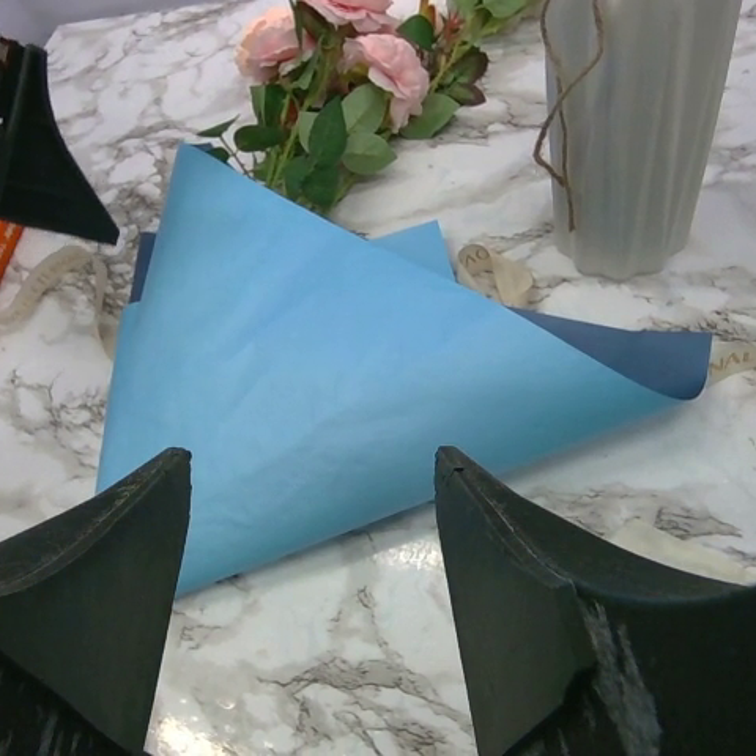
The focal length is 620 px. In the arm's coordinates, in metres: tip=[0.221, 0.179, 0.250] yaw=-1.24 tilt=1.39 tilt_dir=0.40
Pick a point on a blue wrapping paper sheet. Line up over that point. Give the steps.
Blue wrapping paper sheet: at (311, 355)
Going straight down, the gripper lands at: (468, 611)
Offset right in the image ≈ -0.063 m
Offset up in the image ≈ 0.134 m
Image right, in the arm's axes = (cos(yaw), sin(yaw)) = (cos(-1.24), sin(-1.24)) = (0.325, -0.946)
Image up, in the arm's axes = (-sin(yaw), cos(yaw)) = (0.946, 0.325)
Move = offset right × image right + offset up × image up = -0.063 × (0.325, -0.946) + 0.134 × (0.946, 0.325) = (0.106, 0.103) m
Target = tip + move = (0.221, 0.179) + (0.106, 0.103) = (0.327, 0.282) m
Distance to move = √(0.106² + 0.103²) = 0.148 m
Lined up already (within 0.02 m)? 0.148 ≥ 0.02, so no
